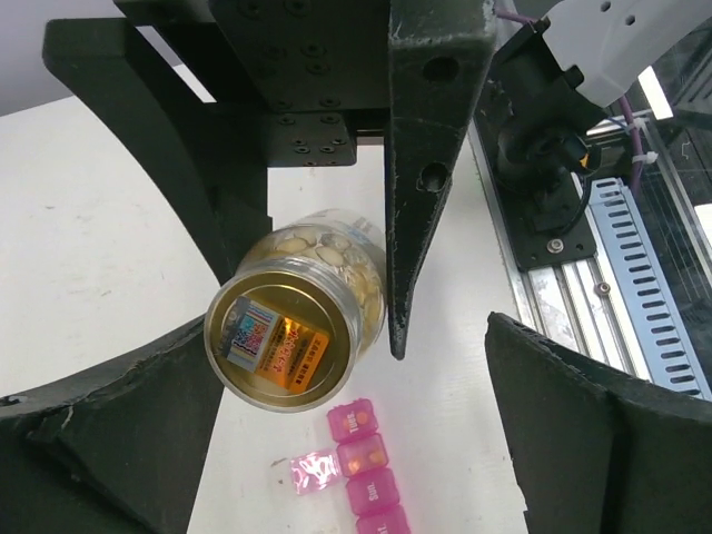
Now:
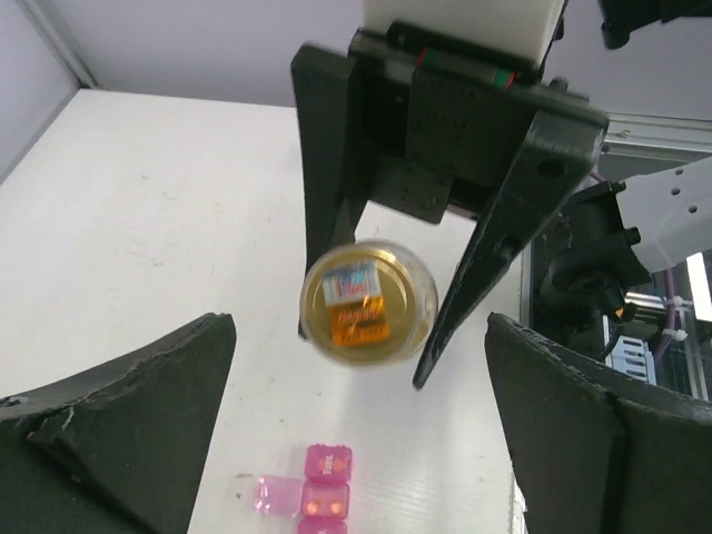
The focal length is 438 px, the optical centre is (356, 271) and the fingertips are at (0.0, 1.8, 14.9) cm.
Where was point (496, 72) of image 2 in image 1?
out of view
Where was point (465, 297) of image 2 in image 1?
[409, 247]
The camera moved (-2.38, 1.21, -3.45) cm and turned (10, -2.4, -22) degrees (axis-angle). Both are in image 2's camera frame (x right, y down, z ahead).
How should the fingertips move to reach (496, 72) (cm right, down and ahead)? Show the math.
Match in image 1: out of view, so can't triangulate
Depth ≈ 13.5 cm
Right of the camera = (x − centre x) × depth / focal length = (496 − 356) × 13.5 / 438 = 4.3 cm
Down from the camera = (y − centre y) × depth / focal length = (72 − 271) × 13.5 / 438 = -6.1 cm
From the fingertips = (right, down, depth) − fingertips = (4.3, -6.1, 13.5) − (0.0, 1.8, 14.9) = (4.3, -7.9, -1.4) cm
Between the fingers? no
